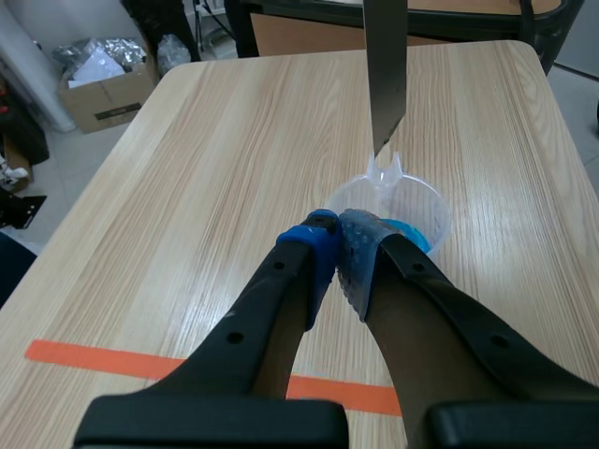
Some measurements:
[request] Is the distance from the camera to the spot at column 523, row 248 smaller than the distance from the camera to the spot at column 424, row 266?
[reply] No
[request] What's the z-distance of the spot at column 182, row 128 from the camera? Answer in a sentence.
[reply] Its depth is about 0.551 m.
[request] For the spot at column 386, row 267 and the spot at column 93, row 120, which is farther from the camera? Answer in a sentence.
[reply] The spot at column 93, row 120, it's more distant.
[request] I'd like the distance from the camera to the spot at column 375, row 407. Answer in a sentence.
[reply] I'd say 0.275 m.
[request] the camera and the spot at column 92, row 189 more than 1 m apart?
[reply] No
